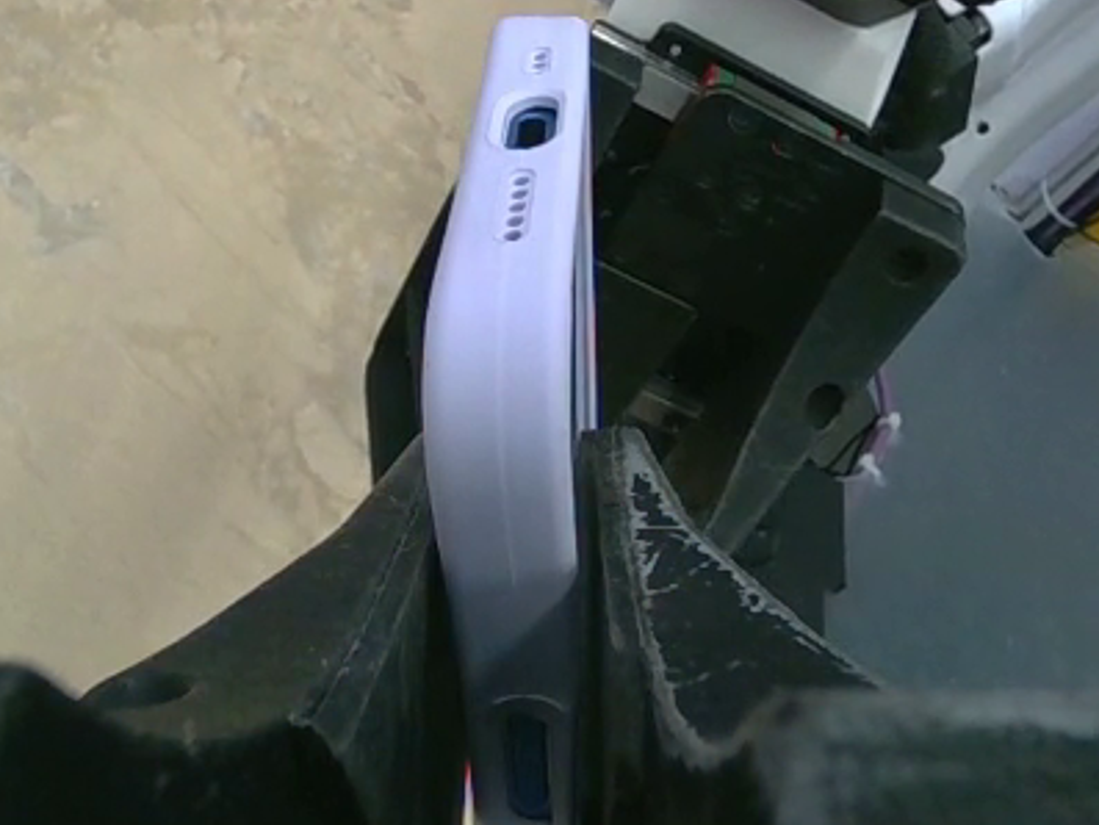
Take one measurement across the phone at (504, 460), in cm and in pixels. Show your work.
Actual size: about 1.2 cm
Edge pixels: (424, 460), (574, 460)
Apparent size = 574 - 424 = 150 px
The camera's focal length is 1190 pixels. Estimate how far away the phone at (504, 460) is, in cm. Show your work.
Distance = focal length * actual size / apparent size = 1190 * 1.2 / 150 = 9.5 cm
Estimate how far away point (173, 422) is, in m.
0.442
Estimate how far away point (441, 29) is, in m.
0.669
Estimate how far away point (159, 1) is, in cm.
57.1
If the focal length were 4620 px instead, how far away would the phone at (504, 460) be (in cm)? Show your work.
Distance = focal length * actual size / apparent size = 4620 * 1.2 / 150 = 37.0 cm
